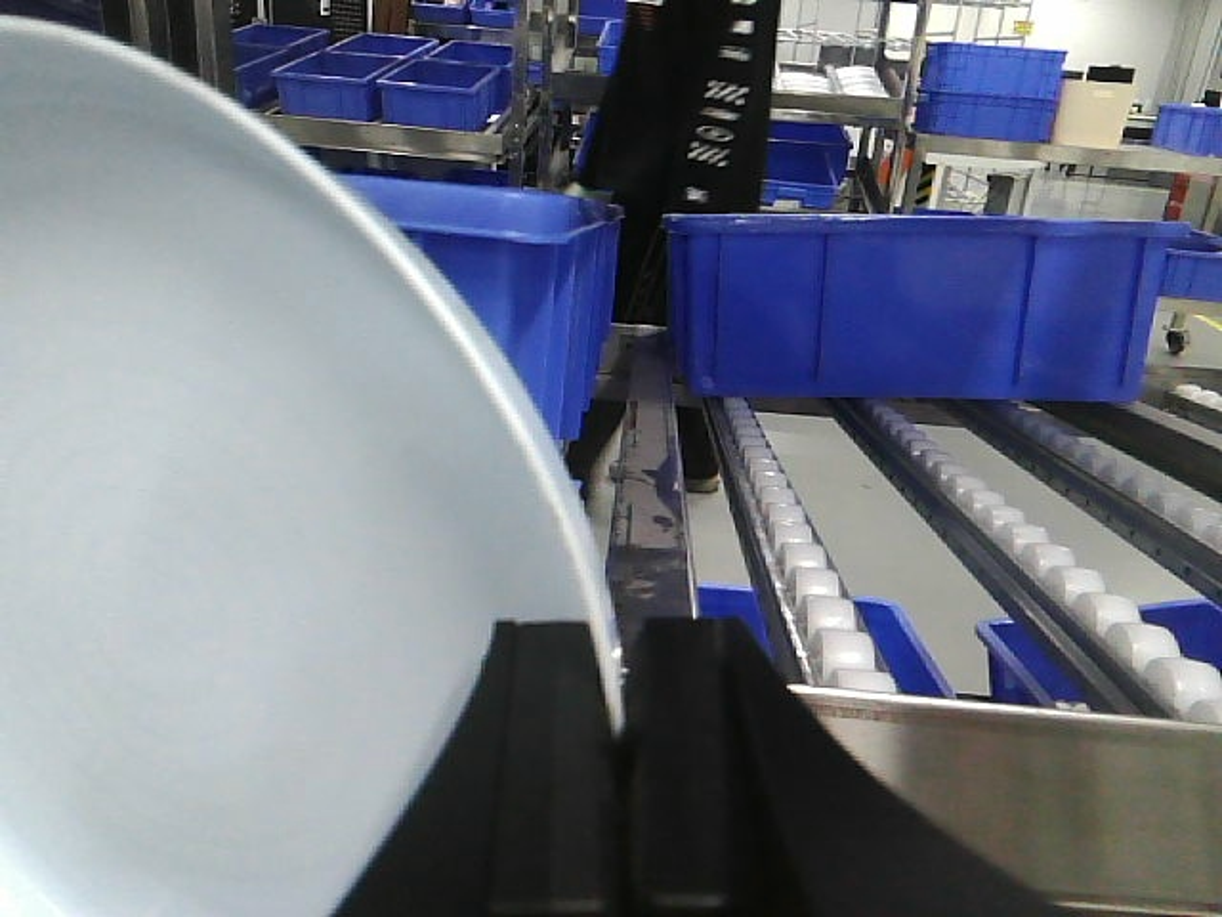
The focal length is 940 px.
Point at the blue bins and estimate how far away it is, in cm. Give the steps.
Location: (917, 298)
Opposite edges: (671, 302), (1154, 309)
Apparent size = √((1154 − 671)² + (309 − 302)²) = 483 px
Real size ≈ 44.5 cm
Distance from the camera = focal length × real size / apparent size = 940 × 44.5 / 483 = 86.6 cm
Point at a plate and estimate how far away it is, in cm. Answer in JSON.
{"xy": [251, 535], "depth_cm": 16.1}
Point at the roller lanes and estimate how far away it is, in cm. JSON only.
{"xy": [821, 612], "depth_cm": 43.4}
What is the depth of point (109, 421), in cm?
16.2
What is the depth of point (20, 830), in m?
0.165
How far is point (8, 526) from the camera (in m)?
0.168
